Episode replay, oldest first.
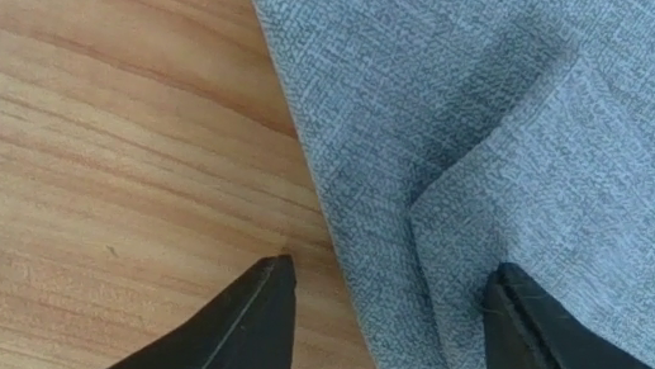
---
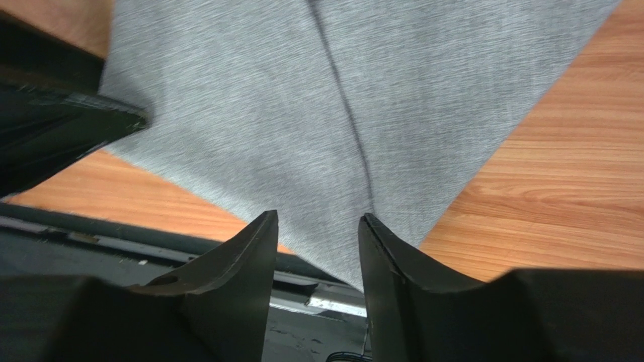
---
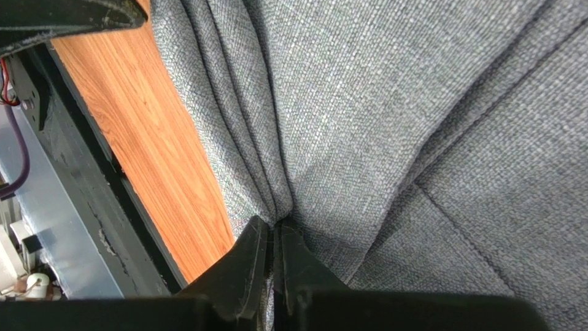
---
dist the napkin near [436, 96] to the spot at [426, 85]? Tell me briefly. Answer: Straight line: 0.004 m.
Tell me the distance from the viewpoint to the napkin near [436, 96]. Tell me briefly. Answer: Estimated at 0.088 m.
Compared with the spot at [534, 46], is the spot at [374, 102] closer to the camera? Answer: No
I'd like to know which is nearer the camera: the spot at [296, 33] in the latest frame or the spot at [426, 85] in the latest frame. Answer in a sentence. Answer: The spot at [426, 85] in the latest frame is closer.
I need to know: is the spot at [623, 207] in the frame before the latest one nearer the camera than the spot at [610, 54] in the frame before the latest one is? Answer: No
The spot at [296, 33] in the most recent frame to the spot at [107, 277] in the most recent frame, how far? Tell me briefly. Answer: Approximately 0.379 m.
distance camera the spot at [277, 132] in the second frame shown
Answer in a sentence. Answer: The camera is 0.190 m from the spot at [277, 132] in the second frame shown.
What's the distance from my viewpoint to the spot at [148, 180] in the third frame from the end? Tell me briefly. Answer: 0.145 m from the camera.
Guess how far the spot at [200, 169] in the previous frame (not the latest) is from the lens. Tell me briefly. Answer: About 0.199 m from the camera.
